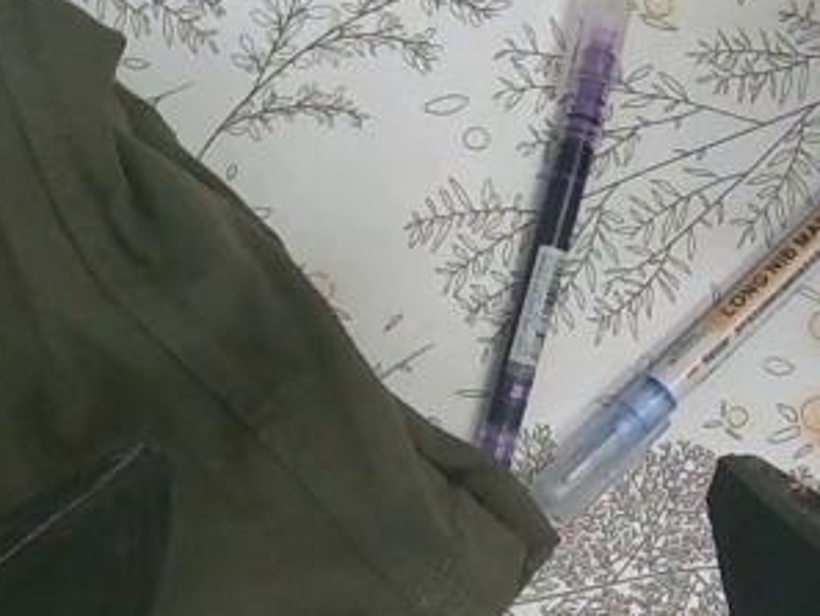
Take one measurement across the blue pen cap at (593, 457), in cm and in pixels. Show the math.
Real span ~ 4.3 cm
Edges: (542, 509), (663, 388)
Apparent span = sqrt((663 - 542)**2 + (509 - 388)**2) = 171 px
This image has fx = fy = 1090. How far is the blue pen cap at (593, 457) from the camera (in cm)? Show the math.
Distance = focal length * real span / apparent span = 1090 * 4.3 / 171 = 27.4 cm
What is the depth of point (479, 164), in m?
0.274
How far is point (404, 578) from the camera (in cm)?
22.8
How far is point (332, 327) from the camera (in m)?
0.232
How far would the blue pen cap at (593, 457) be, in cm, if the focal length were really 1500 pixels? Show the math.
Distance = focal length * real span / apparent span = 1500 * 4.3 / 171 = 37.7 cm
